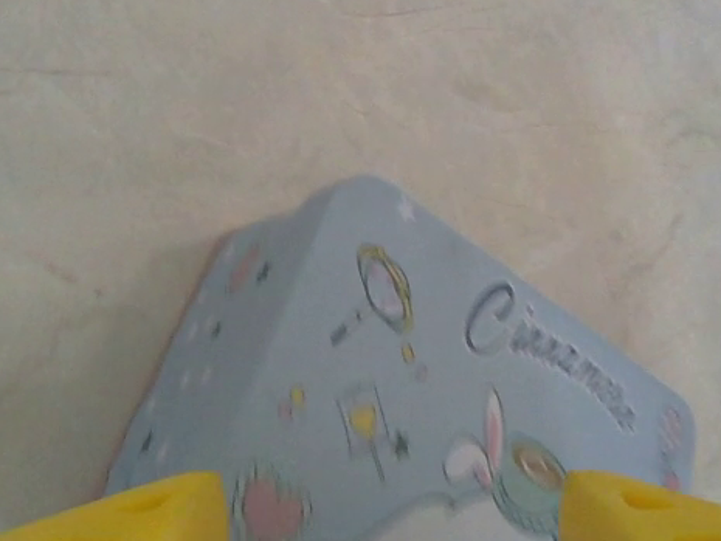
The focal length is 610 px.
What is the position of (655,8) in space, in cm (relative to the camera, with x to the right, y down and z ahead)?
(19.0, -16.9, 38.2)

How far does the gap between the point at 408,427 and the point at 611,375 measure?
3.24 inches

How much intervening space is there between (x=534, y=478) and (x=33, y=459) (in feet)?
0.447

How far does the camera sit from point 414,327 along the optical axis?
0.486ft

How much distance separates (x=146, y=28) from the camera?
19.5cm

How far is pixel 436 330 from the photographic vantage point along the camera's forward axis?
0.151 metres

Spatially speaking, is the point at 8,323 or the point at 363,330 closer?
the point at 363,330

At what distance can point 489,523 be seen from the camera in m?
0.156

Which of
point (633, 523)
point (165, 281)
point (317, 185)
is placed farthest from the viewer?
point (317, 185)

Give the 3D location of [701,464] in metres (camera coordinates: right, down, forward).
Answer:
(0.212, 0.121, 0.366)

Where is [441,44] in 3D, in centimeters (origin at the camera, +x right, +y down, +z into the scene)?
(3.6, -10.0, 26.9)

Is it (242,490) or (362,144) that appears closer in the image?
(242,490)

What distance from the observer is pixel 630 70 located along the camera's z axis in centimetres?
35.8

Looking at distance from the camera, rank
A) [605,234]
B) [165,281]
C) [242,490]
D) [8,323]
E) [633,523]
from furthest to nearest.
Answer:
[605,234], [165,281], [8,323], [242,490], [633,523]

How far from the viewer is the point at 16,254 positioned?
0.554 ft

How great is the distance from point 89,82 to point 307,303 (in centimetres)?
10.6

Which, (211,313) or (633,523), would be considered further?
(211,313)

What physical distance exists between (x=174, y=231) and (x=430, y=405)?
0.325 feet

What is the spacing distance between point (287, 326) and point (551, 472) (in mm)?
91

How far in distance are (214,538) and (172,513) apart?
0.016 meters

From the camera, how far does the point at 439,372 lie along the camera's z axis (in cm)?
15.0

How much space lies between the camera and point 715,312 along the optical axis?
39.2cm

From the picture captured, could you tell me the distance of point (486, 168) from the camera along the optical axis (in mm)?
278
